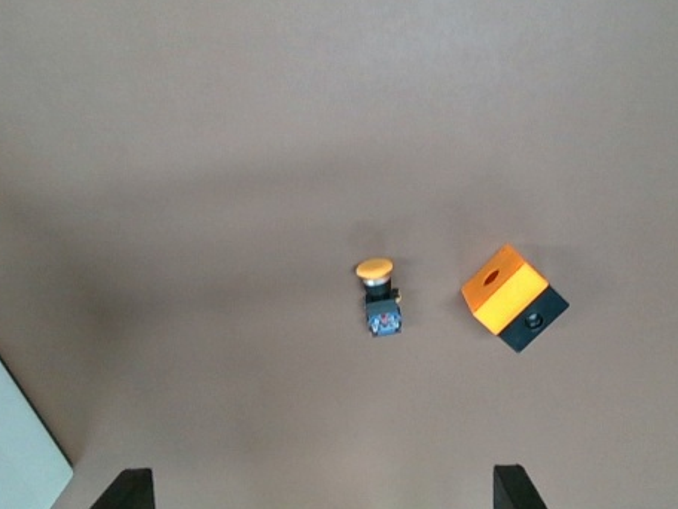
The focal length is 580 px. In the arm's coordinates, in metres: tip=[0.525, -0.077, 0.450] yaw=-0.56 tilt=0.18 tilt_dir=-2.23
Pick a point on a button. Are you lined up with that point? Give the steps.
Button: at (381, 298)
Where the gripper would land: (354, 198)
Offset right in the picture ≈ 0.027 m
Offset up in the picture ≈ -0.103 m
Picture right, in the arm's axes = (cos(yaw), sin(yaw)) = (cos(-0.56), sin(-0.56)) = (0.847, -0.531)
Picture up, in the arm's axes = (-sin(yaw), cos(yaw)) = (0.531, 0.847)
Move = offset right · picture right + offset up · picture up = 0.027 · (0.847, -0.531) + (-0.103) · (0.531, 0.847) = (-0.032, -0.102) m
Target = tip + move = (0.525, -0.077) + (-0.032, -0.102) = (0.493, -0.179) m
Length of the move = √((-0.032)² + (-0.102)²) = 0.107 m
Lined up (within 0.02 m)? 0.107 ≥ 0.02, so no
